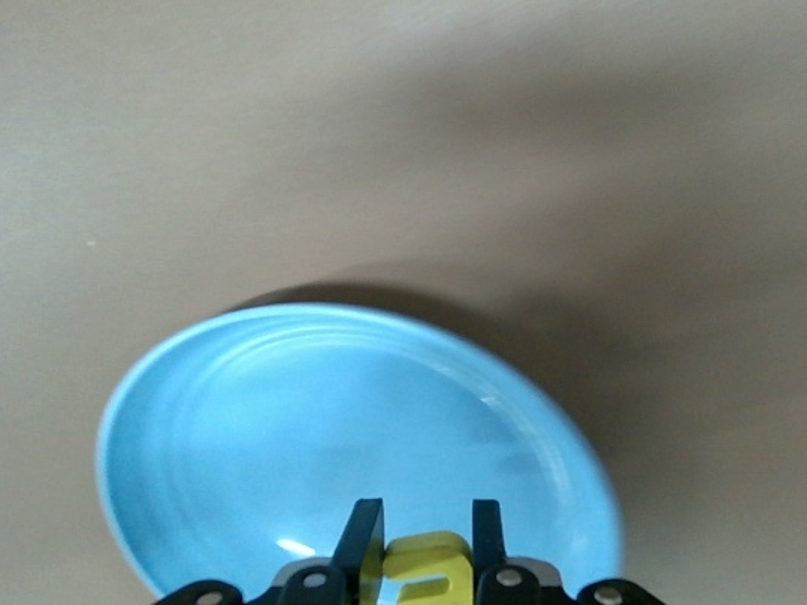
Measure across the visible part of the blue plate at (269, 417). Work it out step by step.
Actual size ≈ 17.4 cm
Edge pixels: (97, 454), (587, 445)
Size in the image = sqrt((587 - 97)^2 + (454 - 445)^2) = 490 px
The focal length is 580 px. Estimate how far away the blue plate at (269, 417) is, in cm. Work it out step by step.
Distance from the camera = focal length * actual size / size in the image = 580 * 17.4 / 490 = 20.6 cm
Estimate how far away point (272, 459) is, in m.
0.229
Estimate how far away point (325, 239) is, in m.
0.190
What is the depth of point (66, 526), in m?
0.270
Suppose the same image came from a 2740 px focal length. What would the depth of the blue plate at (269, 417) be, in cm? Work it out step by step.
Distance from the camera = focal length * actual size / size in the image = 2740 * 17.4 / 490 = 97.3 cm
